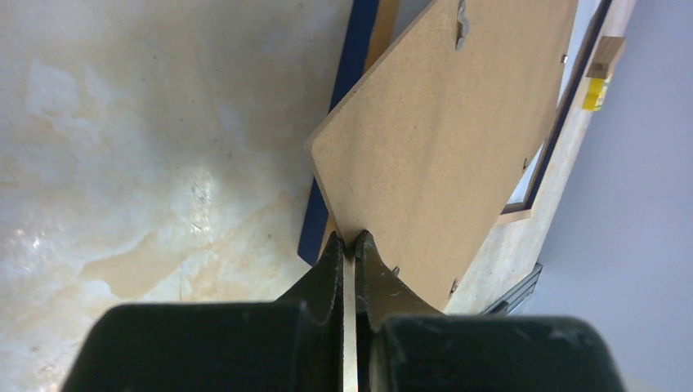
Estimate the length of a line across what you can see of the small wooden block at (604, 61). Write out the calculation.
Actual span ~ 6.7 cm
Edge pixels: (598, 78), (615, 37)
Apparent span = sqrt((615 - 598)**2 + (78 - 37)**2) = 44 px
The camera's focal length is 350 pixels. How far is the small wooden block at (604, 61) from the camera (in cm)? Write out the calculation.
Depth = focal length * actual span / apparent span = 350 * 6.7 / 44 = 53.3 cm
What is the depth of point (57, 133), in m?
0.122
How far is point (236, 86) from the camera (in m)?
0.162
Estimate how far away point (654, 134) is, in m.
0.665
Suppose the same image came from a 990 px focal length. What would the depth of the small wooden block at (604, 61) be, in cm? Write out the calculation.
Depth = focal length * actual span / apparent span = 990 * 6.7 / 44 = 150.8 cm
